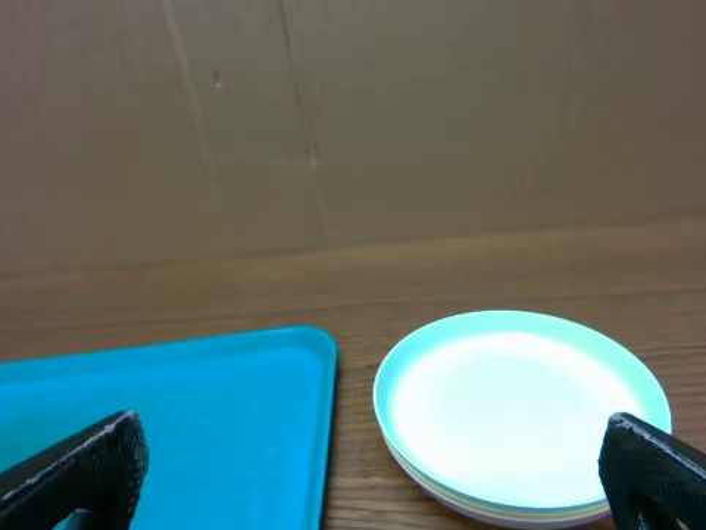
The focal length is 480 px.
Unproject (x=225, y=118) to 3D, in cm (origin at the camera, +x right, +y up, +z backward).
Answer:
(-16.1, 18.6, -61.1)

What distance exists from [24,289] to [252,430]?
1.805 feet

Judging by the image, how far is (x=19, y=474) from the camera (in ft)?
0.223

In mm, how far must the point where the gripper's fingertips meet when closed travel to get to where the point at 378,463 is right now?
238

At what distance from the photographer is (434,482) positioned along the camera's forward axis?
265 mm

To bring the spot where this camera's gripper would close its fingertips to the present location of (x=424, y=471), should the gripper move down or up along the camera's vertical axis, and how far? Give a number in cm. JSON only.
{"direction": "down", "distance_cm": 8.3}

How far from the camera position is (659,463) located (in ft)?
0.244

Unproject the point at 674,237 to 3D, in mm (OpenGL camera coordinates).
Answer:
(355, 30, -510)

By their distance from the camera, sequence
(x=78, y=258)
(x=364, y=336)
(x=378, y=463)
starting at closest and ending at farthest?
(x=378, y=463) → (x=364, y=336) → (x=78, y=258)

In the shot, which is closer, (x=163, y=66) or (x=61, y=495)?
(x=61, y=495)

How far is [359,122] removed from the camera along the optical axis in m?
0.583

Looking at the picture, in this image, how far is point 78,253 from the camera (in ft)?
2.427

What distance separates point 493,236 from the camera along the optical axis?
1.962ft

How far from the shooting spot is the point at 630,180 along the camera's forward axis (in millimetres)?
554

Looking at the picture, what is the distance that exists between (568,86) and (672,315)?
279 mm

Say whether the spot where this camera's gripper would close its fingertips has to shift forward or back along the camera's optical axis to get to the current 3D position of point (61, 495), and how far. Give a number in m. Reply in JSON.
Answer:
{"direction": "back", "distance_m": 0.022}

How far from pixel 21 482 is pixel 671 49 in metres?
0.628

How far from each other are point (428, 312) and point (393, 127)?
24.4 centimetres

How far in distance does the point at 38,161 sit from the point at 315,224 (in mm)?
403

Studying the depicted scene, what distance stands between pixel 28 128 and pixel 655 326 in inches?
30.93

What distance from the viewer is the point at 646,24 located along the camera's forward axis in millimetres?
484

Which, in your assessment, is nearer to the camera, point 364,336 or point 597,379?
point 597,379

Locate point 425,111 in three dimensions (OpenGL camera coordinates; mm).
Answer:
(87, 183, -563)

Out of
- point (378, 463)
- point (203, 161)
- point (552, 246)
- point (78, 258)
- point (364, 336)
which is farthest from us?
point (78, 258)

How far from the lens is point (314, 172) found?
2.038 feet

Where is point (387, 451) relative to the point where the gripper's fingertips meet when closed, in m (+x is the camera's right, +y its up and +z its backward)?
(0.020, -0.091, -0.226)

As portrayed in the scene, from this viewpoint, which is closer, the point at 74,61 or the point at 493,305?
the point at 493,305
